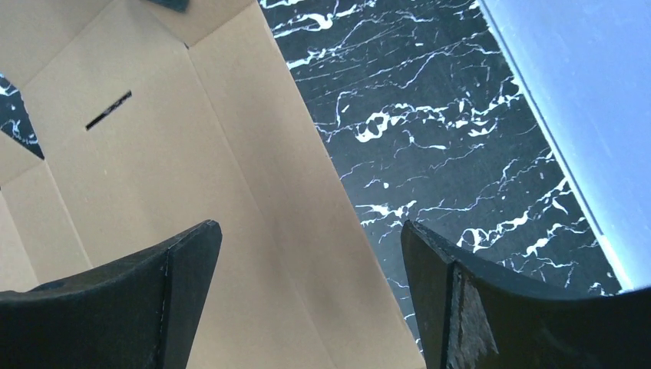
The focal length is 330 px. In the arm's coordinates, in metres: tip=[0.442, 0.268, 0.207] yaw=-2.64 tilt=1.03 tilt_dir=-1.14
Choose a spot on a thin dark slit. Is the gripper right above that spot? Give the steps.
Thin dark slit: pixel (118, 103)
Where the gripper would land: (300, 230)
Gap right in the image ~ -0.139 m
Gap up in the image ~ 0.099 m
Image right, in the arm's axes = (cos(yaw), sin(yaw)) = (cos(-2.64), sin(-2.64)) = (-0.877, -0.481)
Image up, in the arm's axes = (-sin(yaw), cos(yaw)) = (0.481, -0.877)
Move = gap right * image right + gap up * image up = -0.139 * (-0.877, -0.481) + 0.099 * (0.481, -0.877) = (0.170, -0.020) m
Goal = tip + move = (0.442, 0.268) + (0.170, -0.020) = (0.612, 0.248) m
Length of the move = sqrt(0.170**2 + (-0.020)**2) = 0.171 m
Lined up (within 0.02 m)? 0.171 >= 0.02, so no
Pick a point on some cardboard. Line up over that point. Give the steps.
Cardboard: pixel (206, 150)
Where the gripper would land: (300, 230)
Gap right in the image ~ -0.066 m
Gap up in the image ~ 0.057 m
Image right, in the arm's axes = (cos(yaw), sin(yaw)) = (cos(-2.64), sin(-2.64)) = (-0.877, -0.481)
Image up, in the arm's axes = (-sin(yaw), cos(yaw)) = (0.481, -0.877)
Move = gap right * image right + gap up * image up = -0.066 * (-0.877, -0.481) + 0.057 * (0.481, -0.877) = (0.085, -0.018) m
Goal = tip + move = (0.442, 0.268) + (0.085, -0.018) = (0.527, 0.250) m
Length of the move = sqrt(0.085**2 + (-0.018)**2) = 0.087 m
Lined up to begin with (within 0.02 m)? 0.087 >= 0.02, so no
